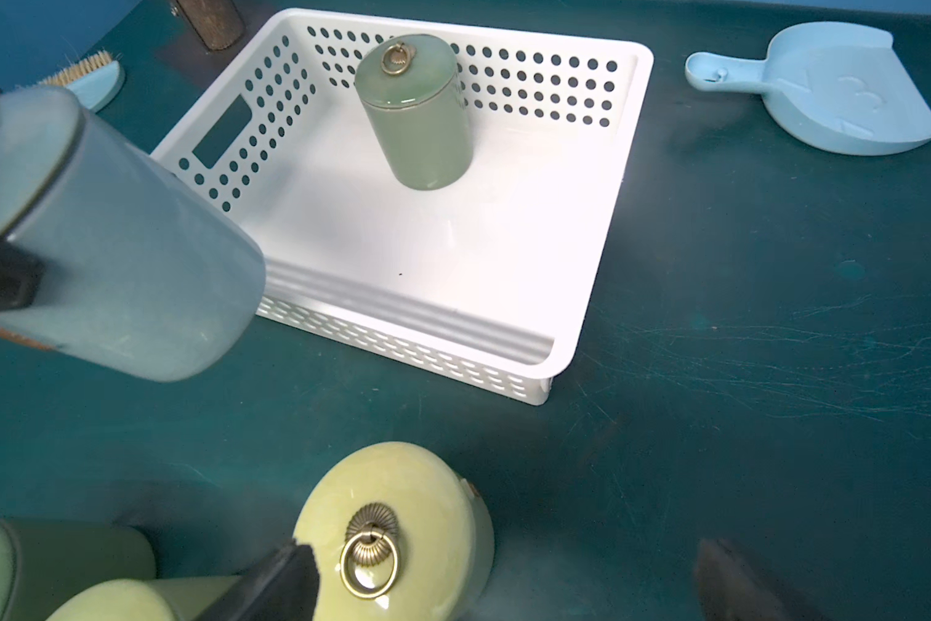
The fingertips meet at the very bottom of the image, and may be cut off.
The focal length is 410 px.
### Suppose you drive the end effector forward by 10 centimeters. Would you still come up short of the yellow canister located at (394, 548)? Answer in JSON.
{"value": false}

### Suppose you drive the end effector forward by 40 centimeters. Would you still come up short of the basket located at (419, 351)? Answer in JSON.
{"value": false}

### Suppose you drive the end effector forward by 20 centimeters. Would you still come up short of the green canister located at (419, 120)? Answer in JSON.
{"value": true}

